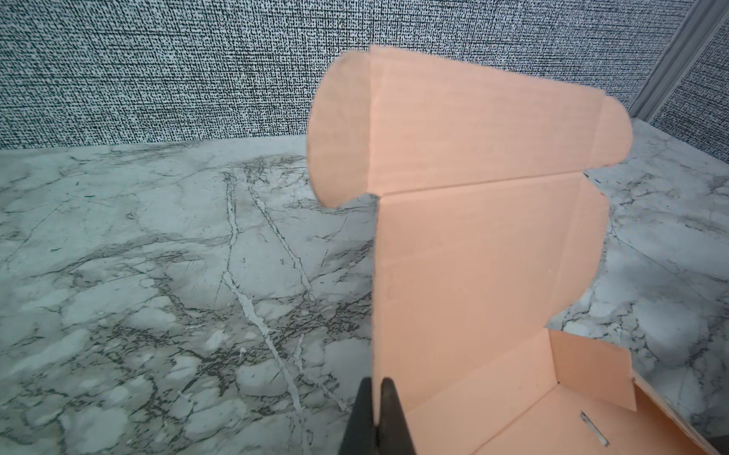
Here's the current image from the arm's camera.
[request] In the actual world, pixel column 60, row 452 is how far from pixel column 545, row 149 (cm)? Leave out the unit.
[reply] 29.0
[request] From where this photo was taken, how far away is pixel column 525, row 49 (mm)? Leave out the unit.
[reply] 466
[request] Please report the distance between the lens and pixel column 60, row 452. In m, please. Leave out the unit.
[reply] 0.154
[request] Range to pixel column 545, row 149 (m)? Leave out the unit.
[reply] 0.120
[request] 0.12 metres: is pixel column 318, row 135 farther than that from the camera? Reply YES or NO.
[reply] NO
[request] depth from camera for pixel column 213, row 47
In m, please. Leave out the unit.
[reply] 0.372
